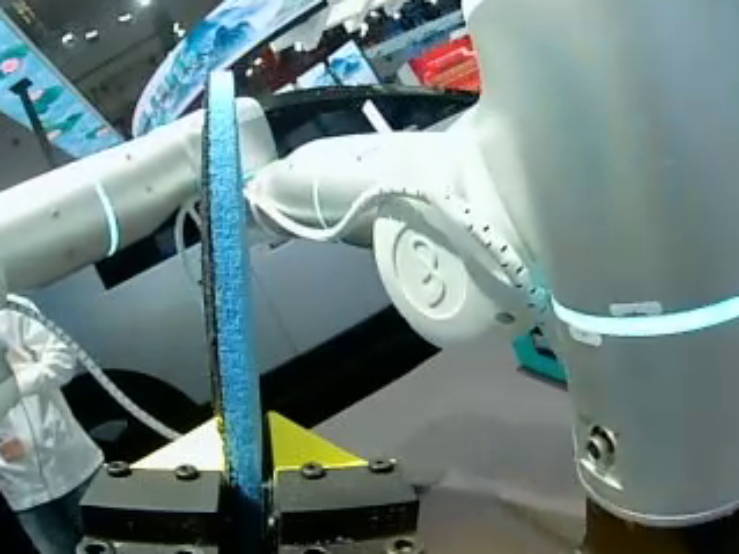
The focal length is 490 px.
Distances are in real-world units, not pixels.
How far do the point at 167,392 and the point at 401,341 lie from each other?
1357mm

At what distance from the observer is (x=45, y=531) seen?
47.78 inches

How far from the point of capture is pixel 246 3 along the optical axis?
597.5 centimetres

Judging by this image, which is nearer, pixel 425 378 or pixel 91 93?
pixel 425 378

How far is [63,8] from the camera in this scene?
15.217 ft

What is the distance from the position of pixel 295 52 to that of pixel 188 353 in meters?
5.255

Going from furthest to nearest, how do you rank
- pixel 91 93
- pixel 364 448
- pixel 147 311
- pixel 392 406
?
pixel 91 93 > pixel 147 311 > pixel 392 406 > pixel 364 448

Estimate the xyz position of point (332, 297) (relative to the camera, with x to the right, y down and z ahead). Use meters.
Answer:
(-0.205, 0.114, 2.732)

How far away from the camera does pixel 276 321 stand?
263.6 cm

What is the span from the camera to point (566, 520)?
1.456ft

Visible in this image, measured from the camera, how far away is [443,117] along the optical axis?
9.392ft

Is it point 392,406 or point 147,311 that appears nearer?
point 392,406

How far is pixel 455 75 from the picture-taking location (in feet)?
22.454

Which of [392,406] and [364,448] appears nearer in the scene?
[364,448]

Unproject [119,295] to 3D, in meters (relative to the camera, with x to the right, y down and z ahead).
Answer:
(-1.331, 0.115, 2.394)

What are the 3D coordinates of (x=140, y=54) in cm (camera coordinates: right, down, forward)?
(-309.0, -313.3, 580.8)

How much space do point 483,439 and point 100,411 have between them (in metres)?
2.415

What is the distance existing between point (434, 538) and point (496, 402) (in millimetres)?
277

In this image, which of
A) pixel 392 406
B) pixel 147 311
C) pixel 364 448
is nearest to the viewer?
pixel 364 448

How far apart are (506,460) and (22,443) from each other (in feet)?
4.535

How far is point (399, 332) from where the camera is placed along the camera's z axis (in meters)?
2.865

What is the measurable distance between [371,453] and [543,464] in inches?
12.75

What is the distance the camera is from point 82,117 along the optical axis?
18.534ft
